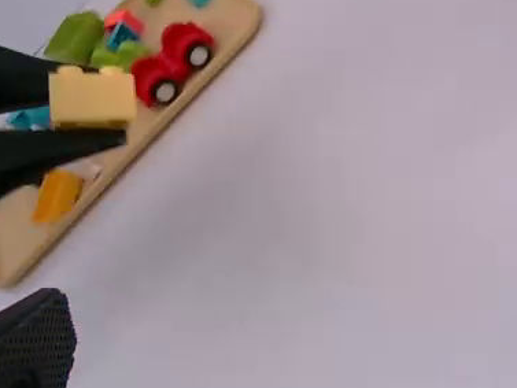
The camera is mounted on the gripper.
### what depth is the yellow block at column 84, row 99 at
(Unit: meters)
0.213 meters

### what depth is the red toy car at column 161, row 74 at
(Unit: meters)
0.517 meters

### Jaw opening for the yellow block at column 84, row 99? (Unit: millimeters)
22 millimeters

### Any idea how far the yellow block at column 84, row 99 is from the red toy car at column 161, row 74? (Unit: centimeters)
31.3 centimeters

